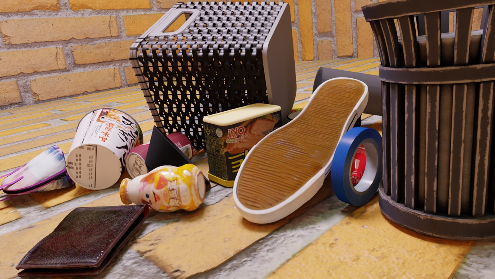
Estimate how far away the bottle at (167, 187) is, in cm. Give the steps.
Edge pixels: (119, 192), (205, 186)
Real size parallel to the image plane ~ 11.6 cm
Size in pixels = sqrt((205 - 119)**2 + (192 - 186)**2) = 86 px
Focal length ~ 350 px
Distance = focal length * real size / size in pixels = 350 * 11.6 / 86 = 47.2 cm
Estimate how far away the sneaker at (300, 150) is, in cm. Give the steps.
Edge pixels: (240, 214), (367, 87)
Real size parallel to the image plane ~ 26.1 cm
Size in pixels = sqrt((367 - 240)**2 + (214 - 87)**2) = 180 px
Distance = focal length * real size / size in pixels = 350 * 26.1 / 180 = 50.8 cm
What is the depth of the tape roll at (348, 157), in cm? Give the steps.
Edge pixels: (356, 127), (356, 206)
Real size parallel to the image plane ~ 9.6 cm
Size in pixels = 206 - 127 = 79 px
Distance = focal length * real size / size in pixels = 350 * 9.6 / 79 = 42.5 cm
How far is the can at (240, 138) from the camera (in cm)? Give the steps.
Edge pixels: (232, 109), (232, 186)
Real size parallel to the image plane ~ 12.6 cm
Size in pixels = 186 - 109 = 77 px
Distance = focal length * real size / size in pixels = 350 * 12.6 / 77 = 57.3 cm
